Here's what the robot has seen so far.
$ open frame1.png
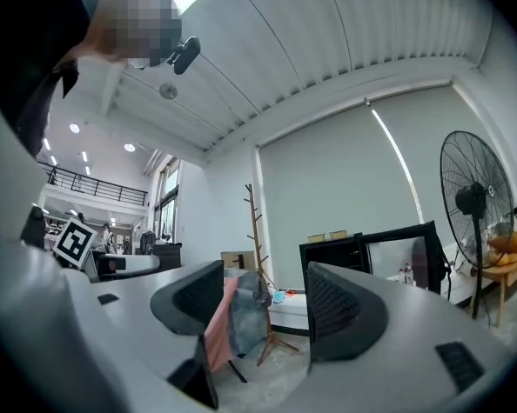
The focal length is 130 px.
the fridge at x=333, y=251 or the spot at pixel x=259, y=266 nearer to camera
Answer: The fridge at x=333, y=251
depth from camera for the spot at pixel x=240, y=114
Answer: 174 cm
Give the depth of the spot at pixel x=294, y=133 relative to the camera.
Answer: 167 cm
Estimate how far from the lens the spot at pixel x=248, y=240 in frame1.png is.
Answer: 162 cm
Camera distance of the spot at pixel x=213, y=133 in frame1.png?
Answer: 209 cm
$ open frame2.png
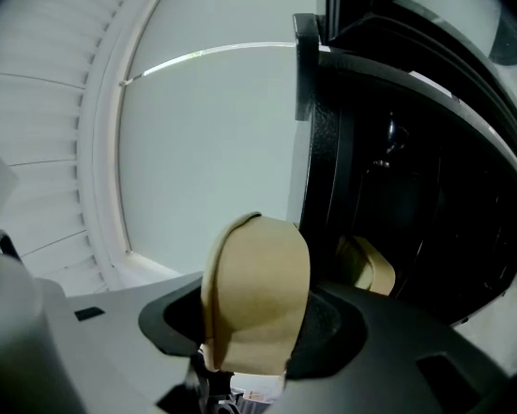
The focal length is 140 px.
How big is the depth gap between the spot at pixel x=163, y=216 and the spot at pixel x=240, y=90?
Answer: 29 cm
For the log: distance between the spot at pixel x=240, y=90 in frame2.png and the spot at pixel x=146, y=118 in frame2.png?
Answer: 79 cm
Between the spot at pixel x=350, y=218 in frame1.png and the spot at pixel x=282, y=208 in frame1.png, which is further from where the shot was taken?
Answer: The spot at pixel x=282, y=208 in frame1.png
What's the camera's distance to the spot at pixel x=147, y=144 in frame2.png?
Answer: 86 cm
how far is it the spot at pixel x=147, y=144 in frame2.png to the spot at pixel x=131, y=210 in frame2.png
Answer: 63 cm
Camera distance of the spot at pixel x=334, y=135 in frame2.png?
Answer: 9 cm
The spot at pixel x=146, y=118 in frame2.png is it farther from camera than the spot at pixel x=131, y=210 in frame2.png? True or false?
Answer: False
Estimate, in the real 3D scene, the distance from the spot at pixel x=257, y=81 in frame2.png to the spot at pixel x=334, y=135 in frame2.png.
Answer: 88 cm
